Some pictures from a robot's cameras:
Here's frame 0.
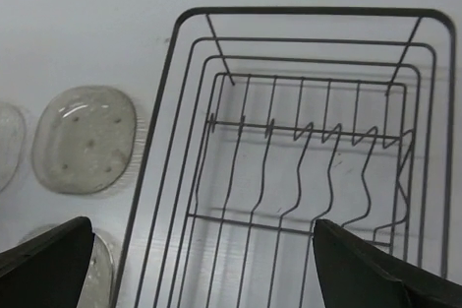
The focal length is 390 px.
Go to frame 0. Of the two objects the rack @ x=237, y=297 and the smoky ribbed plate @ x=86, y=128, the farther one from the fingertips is the smoky ribbed plate.
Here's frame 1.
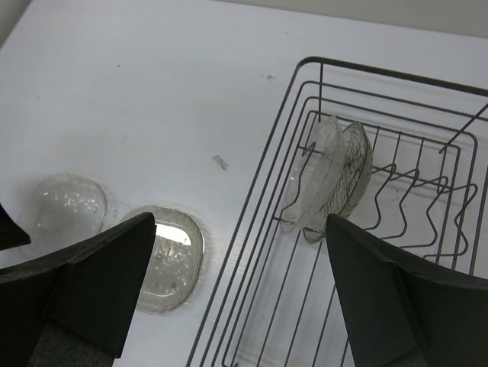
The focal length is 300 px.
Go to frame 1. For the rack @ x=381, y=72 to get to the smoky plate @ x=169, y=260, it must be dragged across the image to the left.
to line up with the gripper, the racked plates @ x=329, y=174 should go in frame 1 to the left.
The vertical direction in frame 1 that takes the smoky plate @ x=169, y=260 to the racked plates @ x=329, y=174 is up.
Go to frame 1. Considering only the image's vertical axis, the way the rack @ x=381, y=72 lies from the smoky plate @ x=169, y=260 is up.
